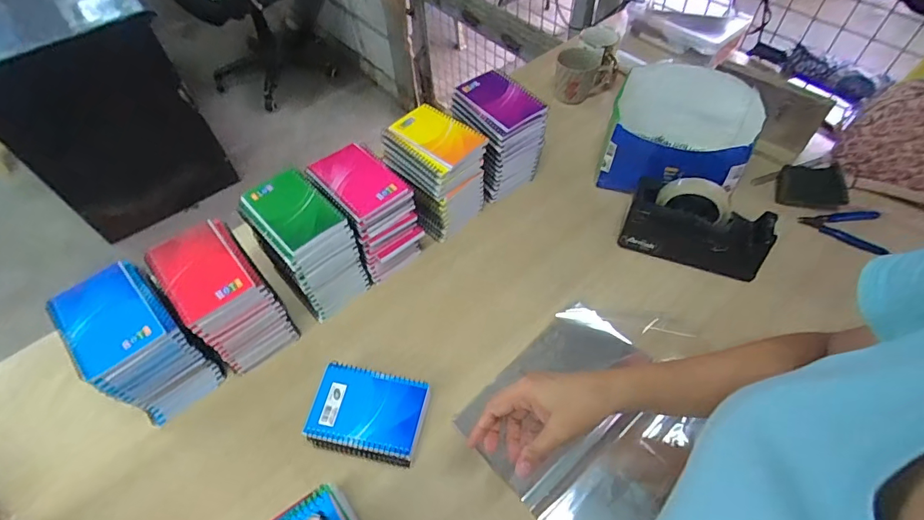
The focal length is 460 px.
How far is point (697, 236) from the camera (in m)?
0.65
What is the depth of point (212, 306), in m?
0.56
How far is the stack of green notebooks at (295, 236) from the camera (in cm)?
66.8
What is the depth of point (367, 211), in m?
0.65
